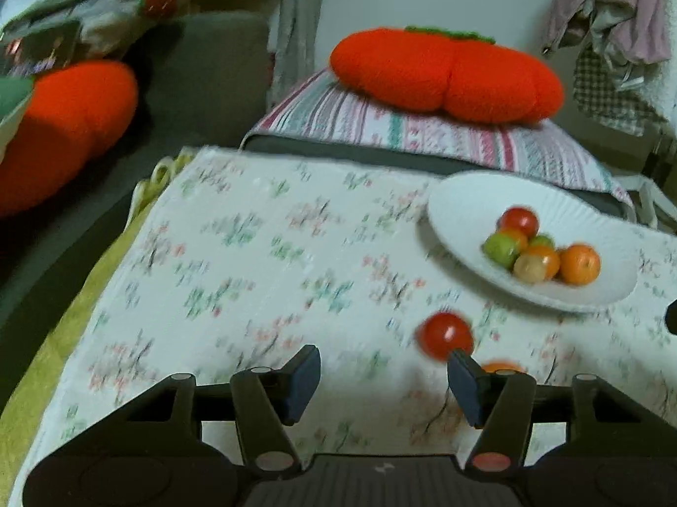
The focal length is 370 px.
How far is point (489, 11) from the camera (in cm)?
140.6
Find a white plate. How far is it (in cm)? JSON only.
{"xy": [467, 205], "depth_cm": 35.2}
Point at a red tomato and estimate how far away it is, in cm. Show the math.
Location: (445, 332)
Endpoints: (418, 343), (470, 328)
Apparent span = √((470 − 418)² + (343 − 328)²) = 54 px
True span ≈ 3.4 cm
Distance from the camera = focal length × true span ÷ apparent span = 370 × 3.4 ÷ 54 = 23.3 cm
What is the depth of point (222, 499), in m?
0.05
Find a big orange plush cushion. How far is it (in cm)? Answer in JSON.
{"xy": [478, 81], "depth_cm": 39.7}
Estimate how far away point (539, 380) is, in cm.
22.8
